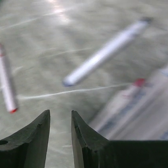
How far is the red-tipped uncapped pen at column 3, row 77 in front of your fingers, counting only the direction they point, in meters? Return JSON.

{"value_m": 0.053}

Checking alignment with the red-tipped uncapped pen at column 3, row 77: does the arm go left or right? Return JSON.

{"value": "left"}

